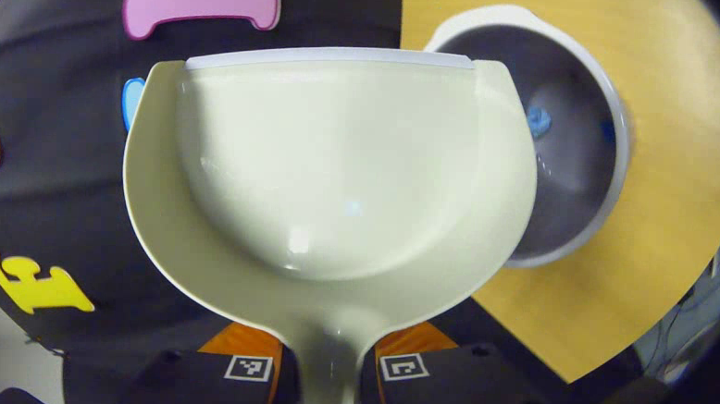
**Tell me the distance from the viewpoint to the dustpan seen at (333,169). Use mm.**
127 millimetres

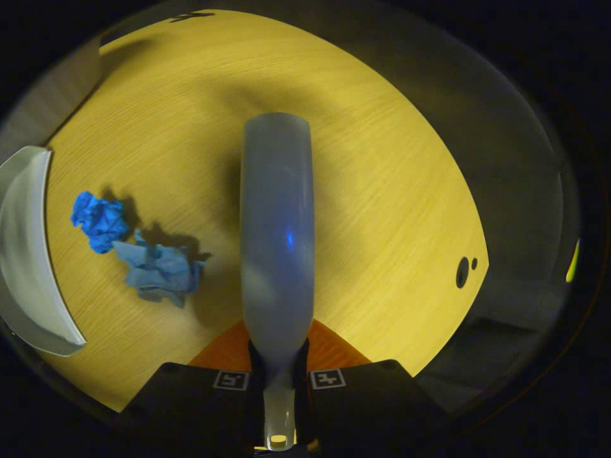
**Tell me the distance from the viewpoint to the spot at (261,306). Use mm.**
82 millimetres

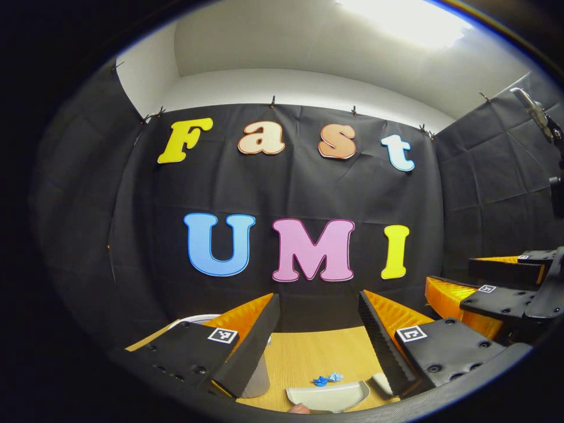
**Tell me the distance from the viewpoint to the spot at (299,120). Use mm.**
766 millimetres

